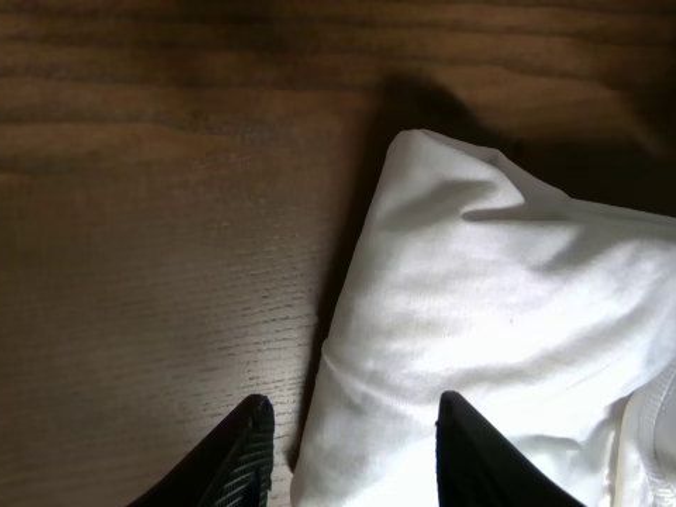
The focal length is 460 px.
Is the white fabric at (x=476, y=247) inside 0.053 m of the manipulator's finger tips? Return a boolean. False
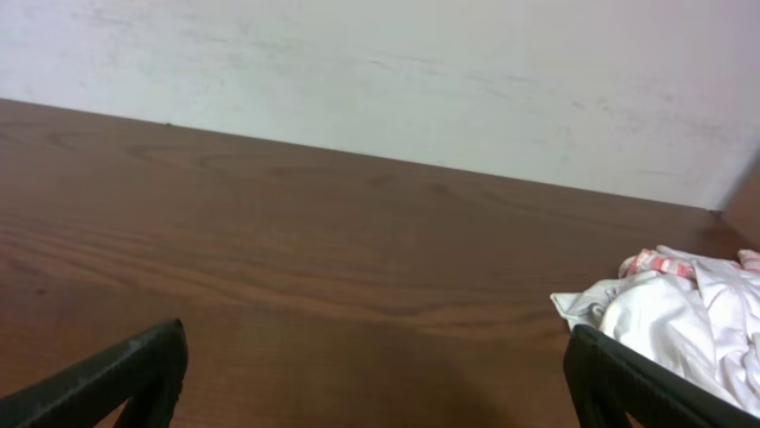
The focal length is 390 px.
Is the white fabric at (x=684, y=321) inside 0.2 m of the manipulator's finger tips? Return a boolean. False
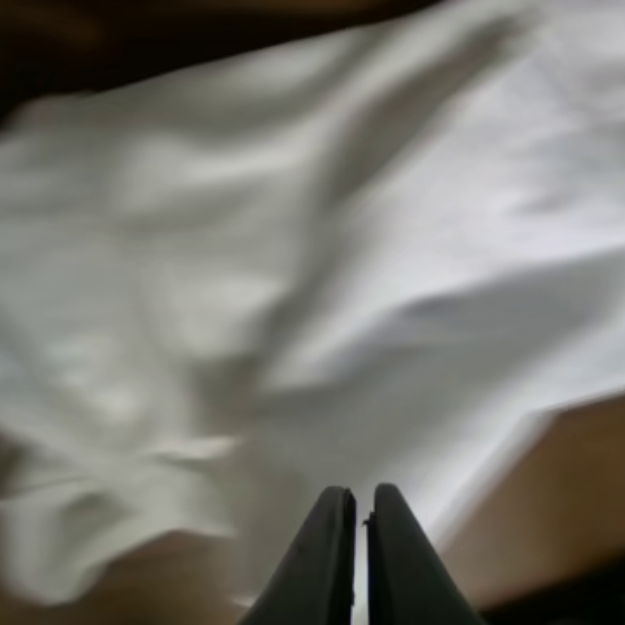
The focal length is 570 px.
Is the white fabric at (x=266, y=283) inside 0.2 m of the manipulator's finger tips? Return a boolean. True
